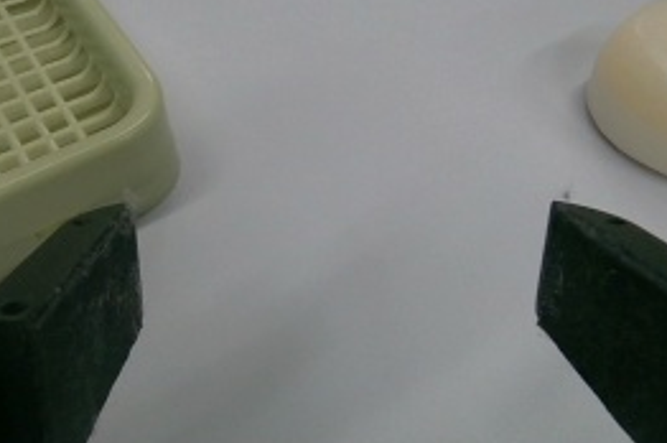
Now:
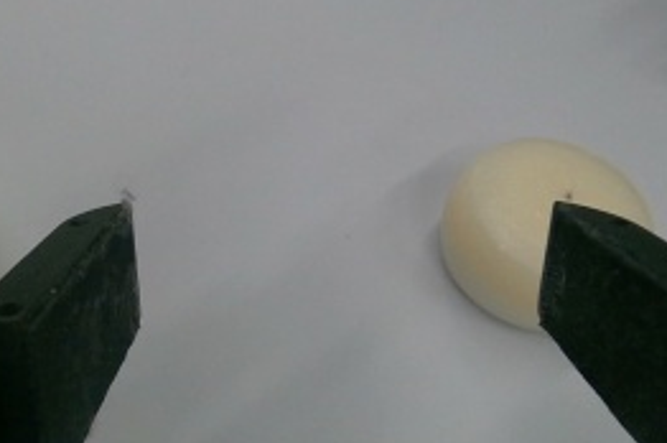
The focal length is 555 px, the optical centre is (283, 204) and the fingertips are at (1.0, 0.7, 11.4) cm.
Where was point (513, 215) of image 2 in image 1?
out of view
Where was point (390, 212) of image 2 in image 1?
[532, 74]
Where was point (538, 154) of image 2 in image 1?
out of view
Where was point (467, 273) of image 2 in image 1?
[622, 125]
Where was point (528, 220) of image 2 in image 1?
out of view
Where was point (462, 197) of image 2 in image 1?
[618, 46]
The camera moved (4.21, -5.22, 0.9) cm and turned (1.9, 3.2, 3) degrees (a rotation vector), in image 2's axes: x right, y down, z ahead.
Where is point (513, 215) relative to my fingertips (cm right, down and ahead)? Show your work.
In image 1: out of view, so can't triangulate
Depth ≈ 17.8 cm
Right of the camera = (x − centre x) × depth / focal length = (513 − 283) × 17.8 / 555 = 7.4 cm
Down from the camera = (y − centre y) × depth / focal length = (215 − 204) × 17.8 / 555 = 0.4 cm
Offset = (right, down, depth) − fingertips = (7.4, 0.4, 17.8) − (1.0, 0.7, 11.4) = (6.4, -0.3, 6.4) cm
Is that point where the fingertips would close? no
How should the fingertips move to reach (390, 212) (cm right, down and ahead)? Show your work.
In image 1: (532, 74)
Lens distortion: small
Corrected for the turn = (532, 74) rotated by (-1.9, -3.2, -3) degrees = (488, 84)
Disparity in y = 84 − 212 = -128 px
Pixels from centre = 84 − 204 = -120 px
Depth = (focal length × move down − pixels from centre × move ahead) / disparity = (555 × (-5.22) − (-120) × 0.9) / (-128) = (-2897.1 − (-108)) / (-128) = -2789.1 / (-128) = 21.8 cm
Right of the camera = (x − centre x) × depth / focal length = (390 − 283) × 21.8 / 555 = 4.2 cm
Down from the camera = (y − centre y) × depth / focal length = (212 − 204) × 21.8 / 555 = 0.3 cm
Offset = (right, down, depth) − fingertips = (4.2, 0.3, 21.8) − (1.0, 0.7, 11.4) = (3.2, -0.4, 10.4) cm
Is that point where the fingertips would close? no
